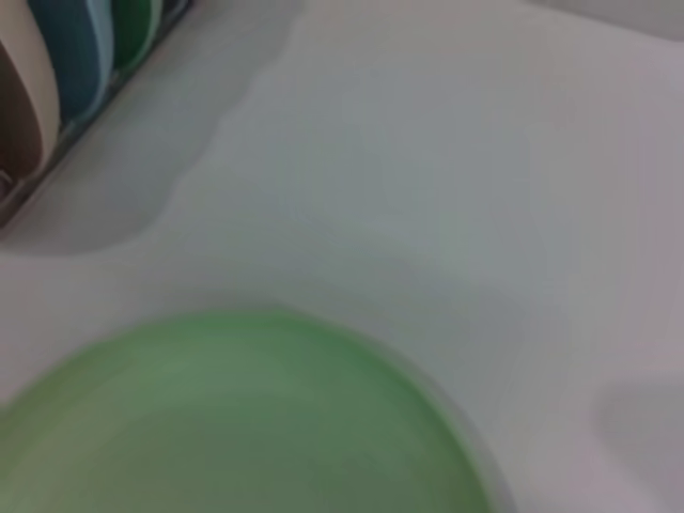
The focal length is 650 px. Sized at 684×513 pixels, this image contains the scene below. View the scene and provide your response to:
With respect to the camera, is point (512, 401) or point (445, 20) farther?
point (445, 20)

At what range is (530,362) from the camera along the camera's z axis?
0.848ft

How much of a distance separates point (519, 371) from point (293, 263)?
0.10 meters

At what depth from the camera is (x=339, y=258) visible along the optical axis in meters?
0.28

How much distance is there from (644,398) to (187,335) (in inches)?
7.08

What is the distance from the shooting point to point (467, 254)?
28.1 cm

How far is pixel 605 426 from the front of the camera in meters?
0.24

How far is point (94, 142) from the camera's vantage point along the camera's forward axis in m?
0.31

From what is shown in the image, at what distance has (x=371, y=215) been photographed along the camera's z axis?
29.1cm

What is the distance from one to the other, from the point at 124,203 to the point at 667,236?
24.2 cm

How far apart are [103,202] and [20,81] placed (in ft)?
0.27

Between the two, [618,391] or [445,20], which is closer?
[618,391]

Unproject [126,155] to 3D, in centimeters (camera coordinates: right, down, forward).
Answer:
(-10.6, -4.9, 31.0)

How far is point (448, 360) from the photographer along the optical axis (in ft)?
0.85

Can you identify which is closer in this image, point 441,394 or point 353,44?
point 441,394

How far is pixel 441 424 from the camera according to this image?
244 mm

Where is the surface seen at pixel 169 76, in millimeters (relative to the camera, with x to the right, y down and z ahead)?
(-93, -94, 336)

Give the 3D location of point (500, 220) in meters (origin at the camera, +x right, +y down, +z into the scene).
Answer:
(0.067, -0.017, 0.288)

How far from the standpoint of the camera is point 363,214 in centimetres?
29.1

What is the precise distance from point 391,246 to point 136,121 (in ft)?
0.47

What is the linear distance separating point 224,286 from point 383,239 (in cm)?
7.1
